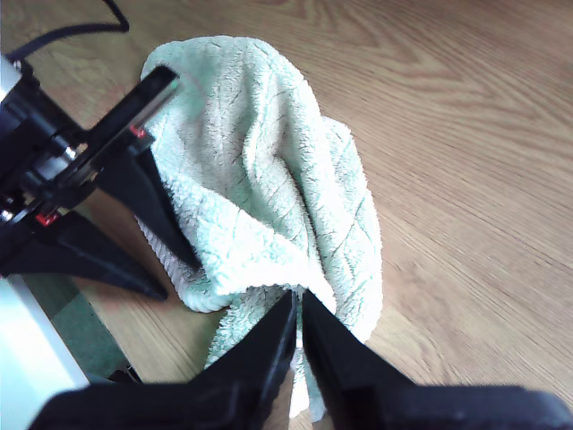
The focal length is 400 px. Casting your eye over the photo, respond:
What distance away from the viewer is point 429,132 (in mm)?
270

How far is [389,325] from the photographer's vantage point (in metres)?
0.220

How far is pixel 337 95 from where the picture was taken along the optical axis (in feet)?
0.981

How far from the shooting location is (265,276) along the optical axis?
0.198 metres

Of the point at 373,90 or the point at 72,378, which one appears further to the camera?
the point at 373,90

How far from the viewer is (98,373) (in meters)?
1.008

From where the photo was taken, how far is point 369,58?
309 mm

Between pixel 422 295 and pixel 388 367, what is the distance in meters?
0.150

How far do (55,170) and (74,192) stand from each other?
0.048ft

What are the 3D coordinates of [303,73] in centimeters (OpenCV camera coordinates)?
(0.9, -11.1, 31.5)

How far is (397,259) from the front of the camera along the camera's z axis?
23.5cm

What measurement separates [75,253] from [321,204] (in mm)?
136

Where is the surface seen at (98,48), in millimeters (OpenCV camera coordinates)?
(-179, -156, 377)

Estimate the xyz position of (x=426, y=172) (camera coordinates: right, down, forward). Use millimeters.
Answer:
(85, -28, 257)

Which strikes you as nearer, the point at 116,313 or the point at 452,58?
the point at 116,313

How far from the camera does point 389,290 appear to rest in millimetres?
228

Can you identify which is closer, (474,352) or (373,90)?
(474,352)

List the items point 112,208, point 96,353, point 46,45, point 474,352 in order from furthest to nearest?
point 96,353, point 46,45, point 112,208, point 474,352

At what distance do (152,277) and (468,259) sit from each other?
18.7 cm

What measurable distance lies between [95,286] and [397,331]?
0.624ft

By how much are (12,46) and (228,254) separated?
1.223ft

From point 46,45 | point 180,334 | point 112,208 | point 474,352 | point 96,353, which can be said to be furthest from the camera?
point 96,353

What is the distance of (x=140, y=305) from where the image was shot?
0.252 metres
